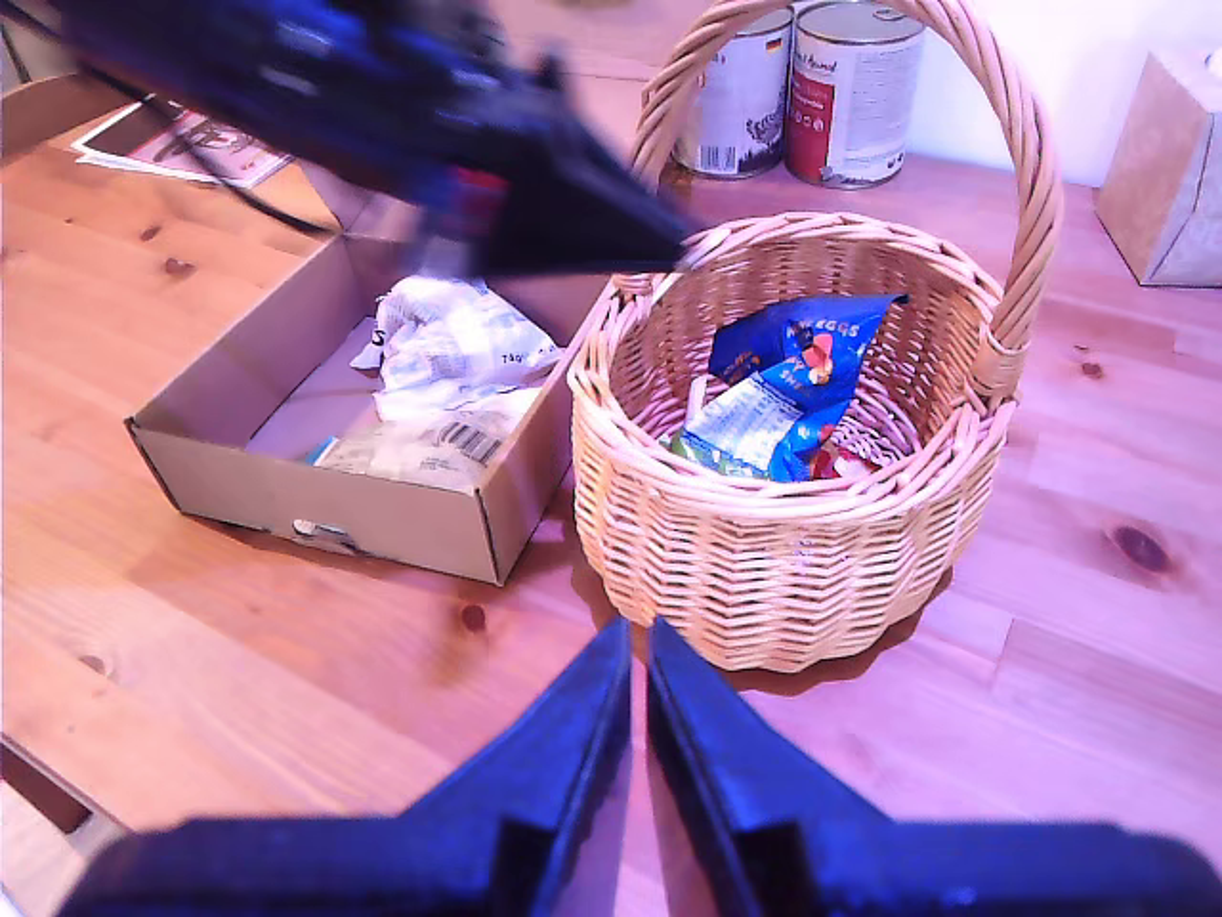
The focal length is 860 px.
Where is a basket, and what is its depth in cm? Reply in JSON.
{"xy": [783, 577], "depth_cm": 32.6}
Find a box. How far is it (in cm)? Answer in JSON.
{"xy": [1159, 195], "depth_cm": 58.4}
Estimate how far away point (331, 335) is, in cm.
57.3
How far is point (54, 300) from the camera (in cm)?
64.9
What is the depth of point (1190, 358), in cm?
54.5
